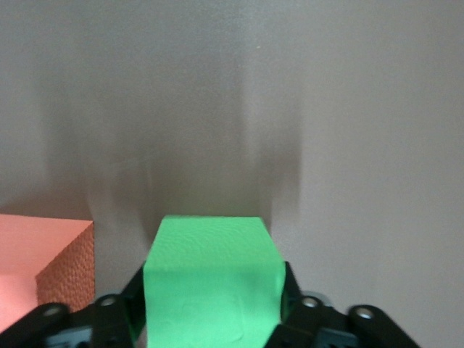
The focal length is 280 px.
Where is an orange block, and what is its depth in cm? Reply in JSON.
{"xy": [47, 260], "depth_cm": 12.5}
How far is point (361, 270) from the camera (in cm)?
19.0
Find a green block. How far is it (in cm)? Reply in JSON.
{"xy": [214, 270], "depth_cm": 11.8}
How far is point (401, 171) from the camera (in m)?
0.18
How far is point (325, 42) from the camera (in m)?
0.16
